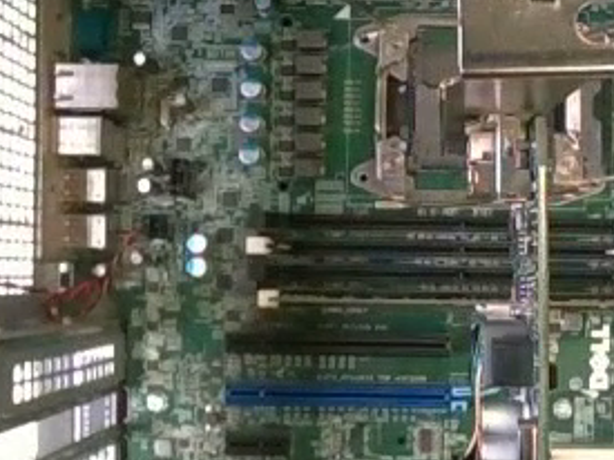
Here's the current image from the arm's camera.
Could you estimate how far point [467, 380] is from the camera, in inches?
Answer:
13.4 in
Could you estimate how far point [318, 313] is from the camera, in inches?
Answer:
14.0 in
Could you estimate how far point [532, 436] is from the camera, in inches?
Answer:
5.5 in
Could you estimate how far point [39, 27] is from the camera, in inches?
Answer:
13.4 in
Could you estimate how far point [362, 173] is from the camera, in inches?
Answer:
14.0 in
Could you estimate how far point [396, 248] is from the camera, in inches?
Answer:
13.8 in
